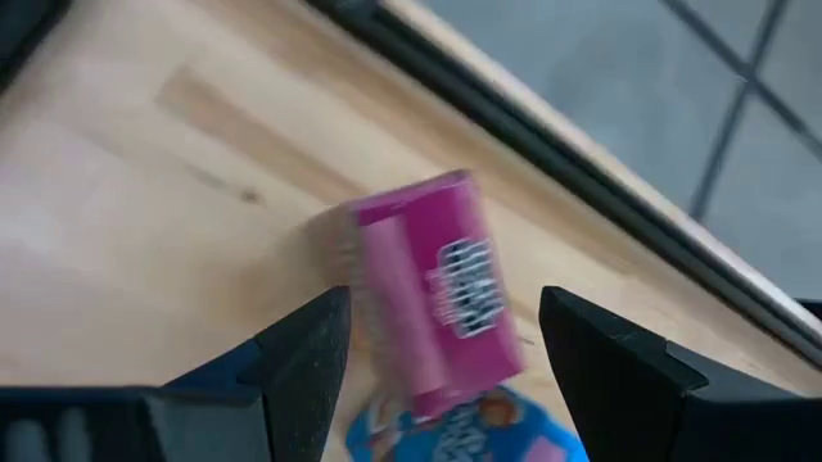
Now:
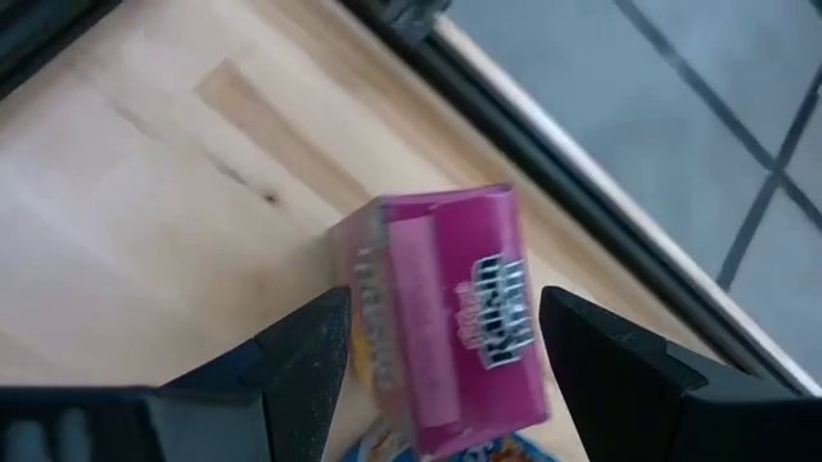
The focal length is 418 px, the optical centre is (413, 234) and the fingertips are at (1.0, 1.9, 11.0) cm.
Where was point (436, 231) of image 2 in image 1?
[404, 228]
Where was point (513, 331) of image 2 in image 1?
[483, 303]
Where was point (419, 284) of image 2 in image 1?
[395, 276]
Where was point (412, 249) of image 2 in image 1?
[386, 247]
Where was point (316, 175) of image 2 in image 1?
[292, 169]
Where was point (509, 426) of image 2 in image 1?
[491, 381]
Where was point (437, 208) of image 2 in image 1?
[403, 207]
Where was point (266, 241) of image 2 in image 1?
[254, 239]
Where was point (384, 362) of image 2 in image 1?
[377, 340]
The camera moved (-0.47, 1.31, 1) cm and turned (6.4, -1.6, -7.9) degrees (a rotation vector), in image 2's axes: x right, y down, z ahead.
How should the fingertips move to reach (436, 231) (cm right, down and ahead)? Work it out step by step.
Same point in image 1: (404, 228)
Lens distortion: small
Without the rotation = (404, 228) rotated by (-6.4, 1.6, 7.9) degrees = (413, 274)
Shift in y = 274 − 231 = 43 px
Pixels from centre = 274 − 234 = 40 px
Depth = (focal length × move down − pixels from centre × move ahead) ÷ shift = (418 × 1.31 − 40 × 1) ÷ 43 = (547.58 − 40) ÷ 43 = 507.58 ÷ 43 = 11.8 cm
Right of the camera = (x − centre x) × depth ÷ focal length = (436 − 413) × 11.8 ÷ 418 = 0.6 cm
Down from the camera = (y − centre y) × depth ÷ focal length = (231 − 234) × 11.8 ÷ 418 = -0.1 cm
From the fingertips = (right, down, depth) − fingertips = (0.6, -0.1, 11.8) − (1.0, 1.9, 11.0) = (-0.4, -2.0, 0.8) cm
Would the fingertips close on that exact spot? maybe
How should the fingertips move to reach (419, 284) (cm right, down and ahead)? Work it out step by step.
Same point in image 1: (395, 276)
Lens distortion: small
Without the rotation = (395, 276) rotated by (-6.4, 1.6, 7.9) degrees = (398, 322)
Shift in y = 322 − 284 = 38 px
Pixels from centre = 322 − 234 = 88 px
Depth = (focal length × move down − pixels from centre × move ahead) ÷ shift = (418 × 1.31 − 88 × 1) ÷ 38 = (547.58 − 88) ÷ 38 = 459.58 ÷ 38 = 12.1 cm
Right of the camera = (x − centre x) × depth ÷ focal length = (419 − 413) × 12.1 ÷ 418 = 0.2 cm
Down from the camera = (y − centre y) × depth ÷ focal length = (284 − 234) × 12.1 ÷ 418 = 1.4 cm
From the fingertips = (right, down, depth) − fingertips = (0.2, 1.4, 12.1) − (1.0, 1.9, 11.0) = (-0.8, -0.5, 1.1) cm
Would the fingertips close on that exact spot? maybe
